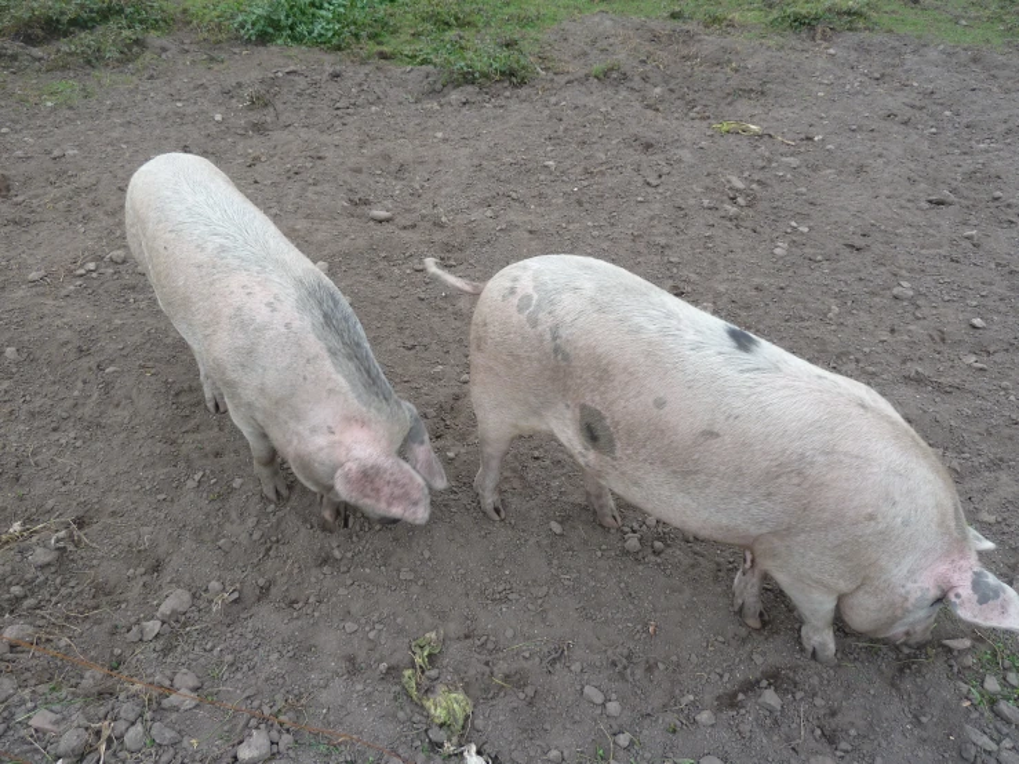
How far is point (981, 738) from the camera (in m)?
2.627
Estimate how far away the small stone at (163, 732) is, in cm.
252.7
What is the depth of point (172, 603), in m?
2.982
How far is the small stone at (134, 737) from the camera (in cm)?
249.4
